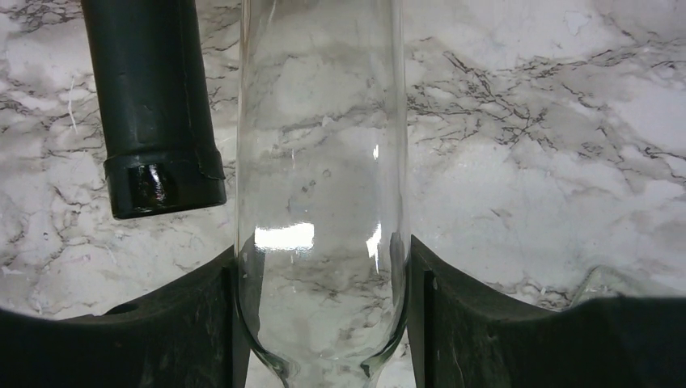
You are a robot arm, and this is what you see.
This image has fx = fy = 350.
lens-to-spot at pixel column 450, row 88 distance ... 9.4 inches
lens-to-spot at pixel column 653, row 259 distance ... 9.1 inches
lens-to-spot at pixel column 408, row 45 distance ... 9.4 inches
